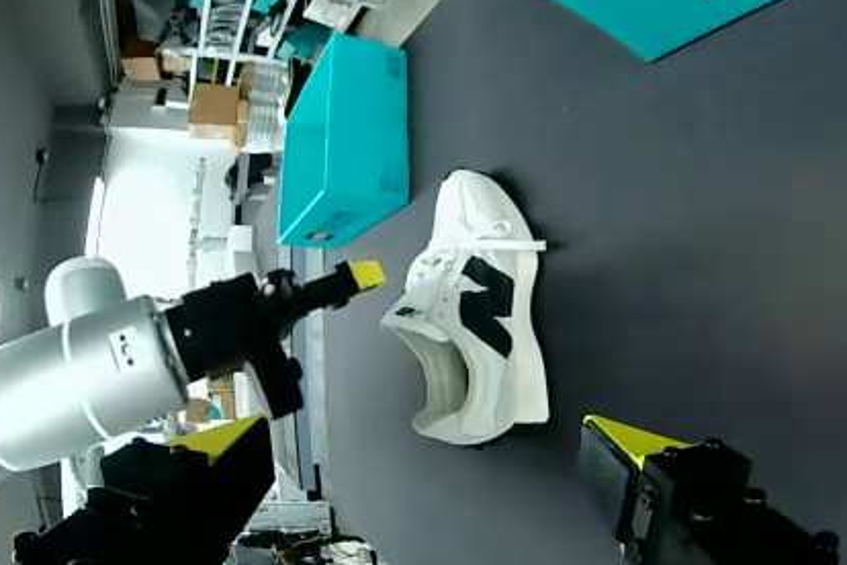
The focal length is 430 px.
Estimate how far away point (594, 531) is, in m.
0.321
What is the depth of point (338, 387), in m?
0.937
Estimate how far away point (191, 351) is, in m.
0.277
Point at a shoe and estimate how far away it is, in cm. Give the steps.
Pixel: (461, 316)
Edge pixels: (391, 310), (530, 306)
Apparent size = √((530 − 391)² + (310 − 306)²) = 139 px
Real size ≈ 13.4 cm
Depth = focal length × real size ÷ apparent size = 430 × 13.4 ÷ 139 = 41.5 cm
